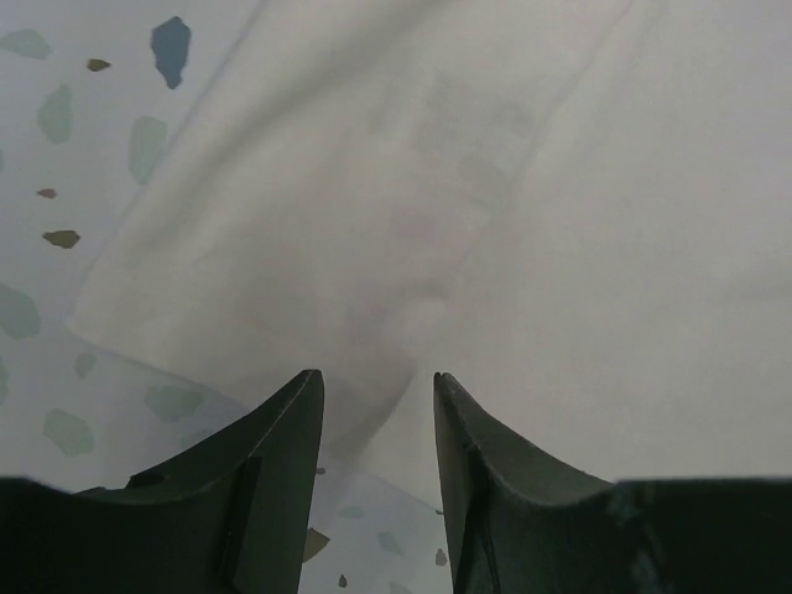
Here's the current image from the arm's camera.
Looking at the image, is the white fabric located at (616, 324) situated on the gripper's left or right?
right
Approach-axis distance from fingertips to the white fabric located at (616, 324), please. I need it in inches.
1.5
